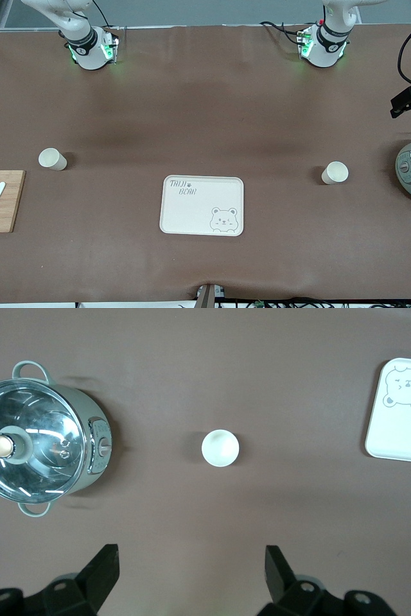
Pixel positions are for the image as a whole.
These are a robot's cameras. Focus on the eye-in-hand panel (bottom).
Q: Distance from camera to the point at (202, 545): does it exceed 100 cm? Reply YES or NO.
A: NO.
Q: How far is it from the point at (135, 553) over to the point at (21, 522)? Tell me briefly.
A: Looks like 31.2 cm.
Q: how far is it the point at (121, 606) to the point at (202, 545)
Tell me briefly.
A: About 29.2 cm apart.
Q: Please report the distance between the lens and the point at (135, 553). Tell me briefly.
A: Estimated at 65.1 cm.
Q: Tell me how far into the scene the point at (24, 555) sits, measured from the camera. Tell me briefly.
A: 66.7 cm.
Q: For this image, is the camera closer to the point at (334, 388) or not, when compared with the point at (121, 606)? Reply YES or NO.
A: YES.
